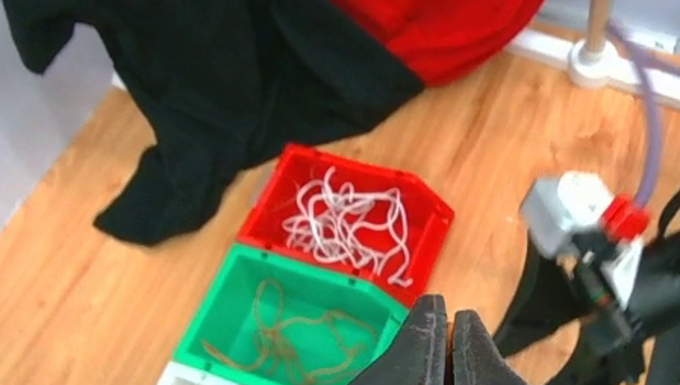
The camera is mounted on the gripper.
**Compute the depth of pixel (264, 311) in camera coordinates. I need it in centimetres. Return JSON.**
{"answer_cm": 67.4}

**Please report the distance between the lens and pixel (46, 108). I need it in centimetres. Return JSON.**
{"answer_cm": 80.7}

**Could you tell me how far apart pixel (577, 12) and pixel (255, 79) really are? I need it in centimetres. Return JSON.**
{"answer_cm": 45.0}

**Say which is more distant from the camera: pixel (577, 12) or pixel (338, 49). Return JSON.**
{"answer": "pixel (577, 12)"}

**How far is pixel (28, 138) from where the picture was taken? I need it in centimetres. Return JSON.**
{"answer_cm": 79.5}

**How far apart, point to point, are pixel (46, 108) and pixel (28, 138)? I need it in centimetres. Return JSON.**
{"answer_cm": 4.0}

